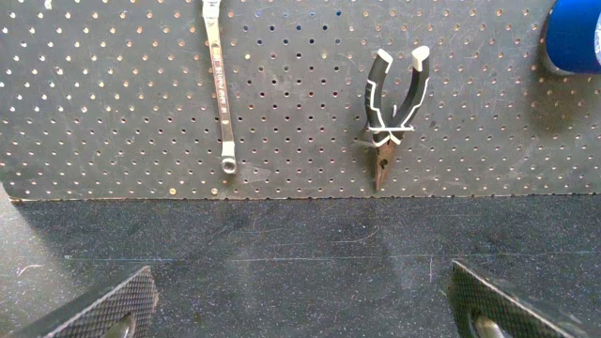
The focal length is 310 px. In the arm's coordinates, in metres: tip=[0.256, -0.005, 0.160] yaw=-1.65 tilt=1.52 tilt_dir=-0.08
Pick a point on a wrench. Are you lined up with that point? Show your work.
Wrench: at (218, 89)
Where the gripper would land if it went straight down: below the image
Gap right in the image ≈ -0.092 m
Gap up in the image ≈ 0.239 m
Image right, in the arm's axes = (cos(yaw), sin(yaw)) = (cos(-1.65), sin(-1.65)) = (-0.079, -0.997)
Image up, in the arm's axes = (-sin(yaw), cos(yaw)) = (0.997, -0.079)
Move = gap right · image right + gap up · image up = -0.092 · (-0.079, -0.997) + 0.239 · (0.997, -0.079) = (0.246, 0.073) m
New position = tip + move = (0.256, -0.005) + (0.246, 0.073) = (0.502, 0.068) m
Length of the move = √(0.246² + 0.073²) = 0.257 m
Lined up (within 0.02 m)? 0.257 ≥ 0.02, so no
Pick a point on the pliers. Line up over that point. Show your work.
Pliers: at (390, 113)
Where the gripper would land if it went straight down: below the image
Gap right in the image ≈ 0.090 m
Gap up in the image ≈ 0.260 m
Image right, in the arm's axes = (cos(yaw), sin(yaw)) = (cos(-1.65), sin(-1.65)) = (-0.079, -0.997)
Image up, in the arm's axes = (-sin(yaw), cos(yaw)) = (0.997, -0.079)
Move = gap right · image right + gap up · image up = 0.090 · (-0.079, -0.997) + 0.260 · (0.997, -0.079) = (0.252, -0.110) m
New position = tip + move = (0.256, -0.005) + (0.252, -0.110) = (0.508, -0.115) m
Length of the move = √(0.252² + (-0.110)²) = 0.275 m
Lined up before moving (within 0.02 m)? 0.275 ≥ 0.02, so no
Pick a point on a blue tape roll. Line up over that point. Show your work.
Blue tape roll: at (575, 38)
Where the gripper would land if it went straight down: below the image
Gap right in the image ≈ 0.240 m
Gap up in the image ≈ 0.247 m
Image right, in the arm's axes = (cos(yaw), sin(yaw)) = (cos(-1.65), sin(-1.65)) = (-0.079, -0.997)
Image up, in the arm's axes = (-sin(yaw), cos(yaw)) = (0.997, -0.079)
Move = gap right · image right + gap up · image up = 0.240 · (-0.079, -0.997) + 0.247 · (0.997, -0.079) = (0.227, -0.259) m
New position = tip + move = (0.256, -0.005) + (0.227, -0.259) = (0.483, -0.264) m
Length of the move = √(0.227² + (-0.259)²) = 0.344 m
Lined up before moving (within 0.02 m)? 0.344 ≥ 0.02, so no
